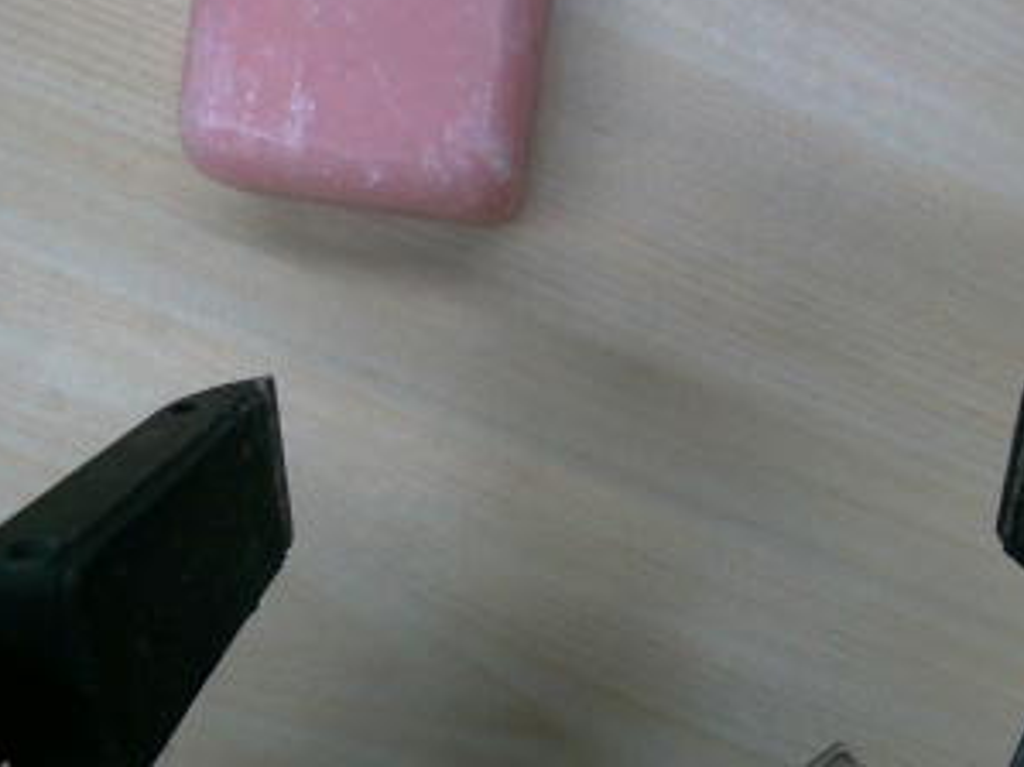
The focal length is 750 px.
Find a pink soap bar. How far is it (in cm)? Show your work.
Location: (364, 46)
Opposite edges: (191, 45), (531, 86)
Apparent size = √((531 − 191)² + (86 − 45)²) = 342 px
Real size ≈ 5.1 cm
Distance from the camera = focal length × real size / apparent size = 750 × 5.1 / 342 = 11.2 cm
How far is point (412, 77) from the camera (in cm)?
11.0
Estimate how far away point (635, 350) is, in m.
0.144
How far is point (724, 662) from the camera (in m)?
0.150
